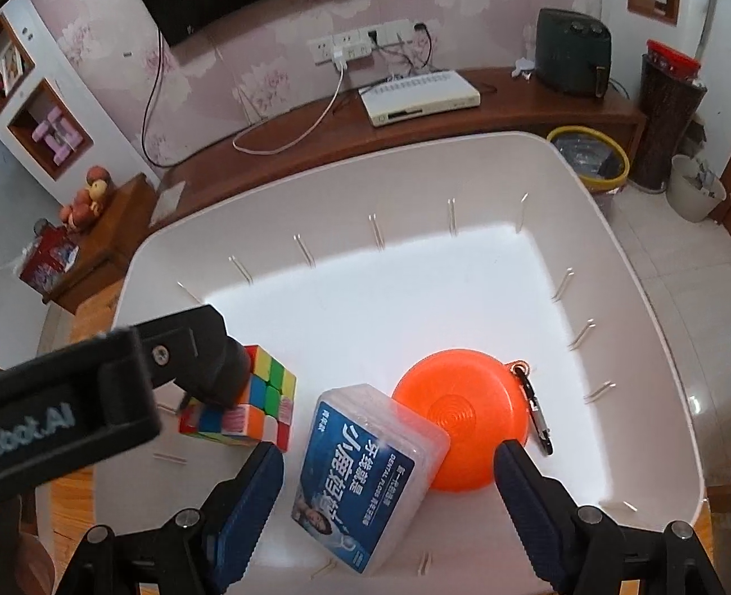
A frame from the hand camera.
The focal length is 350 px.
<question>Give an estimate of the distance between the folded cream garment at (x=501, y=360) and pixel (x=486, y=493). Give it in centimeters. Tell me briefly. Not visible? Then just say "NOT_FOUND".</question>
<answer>NOT_FOUND</answer>
<question>Pick the nearer of pixel (x=523, y=117) and the floss box. Tell me briefly. Not visible? Then just say "NOT_FOUND".</question>
<answer>That's the floss box.</answer>
<question>What's the distance from my viewpoint to pixel (x=346, y=228) in centimeters? Tell me briefly.</question>
<answer>About 25.9 centimeters.</answer>
